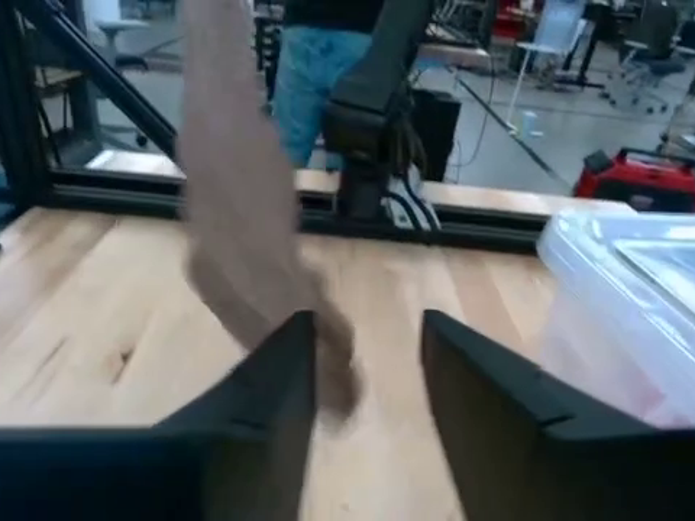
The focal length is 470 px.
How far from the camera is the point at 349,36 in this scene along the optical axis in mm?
1407

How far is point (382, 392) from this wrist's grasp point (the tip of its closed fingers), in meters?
0.234

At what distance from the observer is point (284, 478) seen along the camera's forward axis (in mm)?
68

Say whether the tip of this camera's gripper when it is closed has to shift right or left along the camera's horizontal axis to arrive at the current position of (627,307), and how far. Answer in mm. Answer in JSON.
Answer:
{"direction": "right", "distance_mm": 107}

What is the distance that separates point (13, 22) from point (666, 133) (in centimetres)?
427.4

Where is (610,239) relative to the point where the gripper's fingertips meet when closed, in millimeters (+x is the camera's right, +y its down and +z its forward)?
(120, -28, 118)

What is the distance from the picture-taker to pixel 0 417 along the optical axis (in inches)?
10.74

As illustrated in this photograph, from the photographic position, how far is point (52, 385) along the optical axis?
29.8cm

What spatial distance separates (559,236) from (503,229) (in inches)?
12.80

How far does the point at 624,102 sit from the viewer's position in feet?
14.430

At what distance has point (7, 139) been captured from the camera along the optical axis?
1.478 feet

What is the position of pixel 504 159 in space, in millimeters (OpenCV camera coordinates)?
(1011, -651, 3067)

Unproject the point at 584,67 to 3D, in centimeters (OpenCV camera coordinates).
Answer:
(222.2, -181.9, 447.0)

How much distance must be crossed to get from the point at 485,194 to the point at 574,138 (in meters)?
3.513

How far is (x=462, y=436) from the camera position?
8.3 centimetres

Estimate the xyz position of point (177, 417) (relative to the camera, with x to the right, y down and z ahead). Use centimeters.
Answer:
(-2.2, 2.1, 6.0)

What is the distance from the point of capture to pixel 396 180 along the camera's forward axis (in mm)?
507

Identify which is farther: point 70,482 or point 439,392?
point 439,392

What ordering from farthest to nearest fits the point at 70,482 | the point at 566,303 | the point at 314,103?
the point at 314,103
the point at 566,303
the point at 70,482

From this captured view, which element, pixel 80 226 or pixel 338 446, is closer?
pixel 338 446

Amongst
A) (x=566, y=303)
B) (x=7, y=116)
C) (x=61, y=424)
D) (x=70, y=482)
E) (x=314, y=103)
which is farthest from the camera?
(x=314, y=103)

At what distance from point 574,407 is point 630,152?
8.659ft

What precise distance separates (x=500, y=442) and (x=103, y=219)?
50.5cm

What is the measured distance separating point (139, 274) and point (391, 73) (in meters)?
0.297

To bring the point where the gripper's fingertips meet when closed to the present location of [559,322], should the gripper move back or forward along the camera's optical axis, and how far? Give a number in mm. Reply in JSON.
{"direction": "forward", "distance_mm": 147}

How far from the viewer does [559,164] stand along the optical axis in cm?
312.3

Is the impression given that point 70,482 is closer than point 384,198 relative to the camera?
Yes
